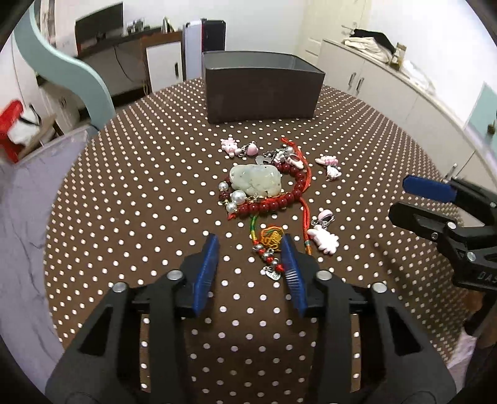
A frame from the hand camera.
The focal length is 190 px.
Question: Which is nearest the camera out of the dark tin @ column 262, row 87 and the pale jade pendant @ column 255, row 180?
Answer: the pale jade pendant

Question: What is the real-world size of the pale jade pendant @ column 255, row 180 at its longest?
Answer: 4.1 centimetres

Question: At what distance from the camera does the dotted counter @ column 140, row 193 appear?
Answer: 14.2 centimetres

